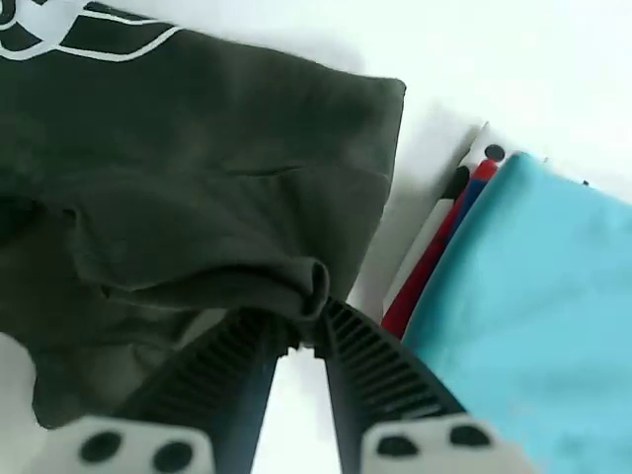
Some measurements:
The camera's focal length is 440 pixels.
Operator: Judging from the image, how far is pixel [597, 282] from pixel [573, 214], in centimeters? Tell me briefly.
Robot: The 3D distance between pixel [597, 282] and pixel [573, 214] comes to 3.3cm.
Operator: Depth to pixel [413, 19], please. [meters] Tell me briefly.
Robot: Pixel [413, 19] is at a depth of 0.246m.
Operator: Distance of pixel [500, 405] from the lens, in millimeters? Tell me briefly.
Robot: The depth of pixel [500, 405] is 192mm.
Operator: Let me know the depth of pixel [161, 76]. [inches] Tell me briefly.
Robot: From the viewpoint of this photo, pixel [161, 76] is 8.9in away.
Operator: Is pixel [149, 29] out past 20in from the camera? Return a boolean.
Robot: false
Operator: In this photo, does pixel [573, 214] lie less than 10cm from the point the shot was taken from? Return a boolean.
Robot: false
